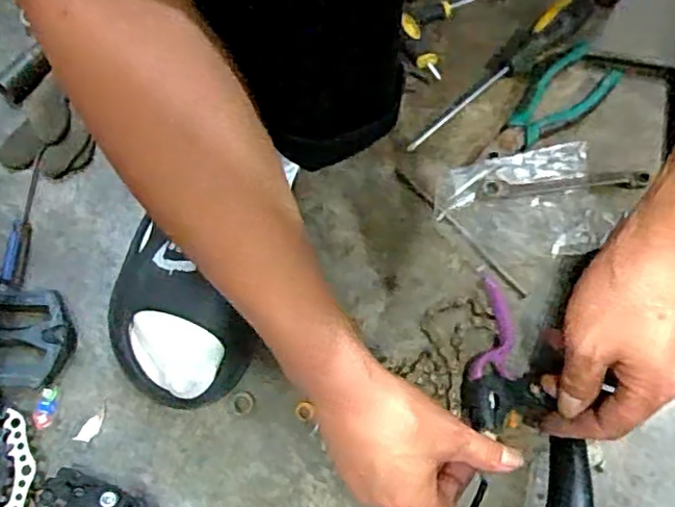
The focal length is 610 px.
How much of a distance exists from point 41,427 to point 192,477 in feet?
0.41

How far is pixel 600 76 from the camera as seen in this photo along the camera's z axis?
0.61 metres

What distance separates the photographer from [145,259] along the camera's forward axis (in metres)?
0.45

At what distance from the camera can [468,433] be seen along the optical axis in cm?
38.1

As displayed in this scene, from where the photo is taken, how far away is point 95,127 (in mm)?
276

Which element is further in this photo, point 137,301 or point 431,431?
point 137,301

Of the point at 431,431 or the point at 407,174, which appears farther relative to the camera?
the point at 407,174

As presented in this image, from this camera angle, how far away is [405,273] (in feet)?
1.71

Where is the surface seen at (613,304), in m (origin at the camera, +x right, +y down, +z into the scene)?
(0.151, 0.030, 0.358)

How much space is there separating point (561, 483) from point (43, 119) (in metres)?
0.51

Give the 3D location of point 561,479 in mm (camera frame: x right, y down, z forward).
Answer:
(149, 153, 418)

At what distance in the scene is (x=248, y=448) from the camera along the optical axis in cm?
45.0

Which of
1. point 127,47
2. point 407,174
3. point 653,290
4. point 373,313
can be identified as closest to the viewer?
point 127,47

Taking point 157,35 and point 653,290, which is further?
point 653,290

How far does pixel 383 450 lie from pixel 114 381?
0.23 m

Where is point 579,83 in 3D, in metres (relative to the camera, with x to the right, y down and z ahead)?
(0.220, -0.152, 0.617)

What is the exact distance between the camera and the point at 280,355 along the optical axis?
13.80 inches

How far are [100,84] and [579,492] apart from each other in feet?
1.24

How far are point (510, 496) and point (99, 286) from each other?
14.35 inches

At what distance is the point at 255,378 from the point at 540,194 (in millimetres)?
291

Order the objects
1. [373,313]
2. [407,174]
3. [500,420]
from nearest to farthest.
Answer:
[500,420], [373,313], [407,174]

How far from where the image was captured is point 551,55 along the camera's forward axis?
62.2 centimetres

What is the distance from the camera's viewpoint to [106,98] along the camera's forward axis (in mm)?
263
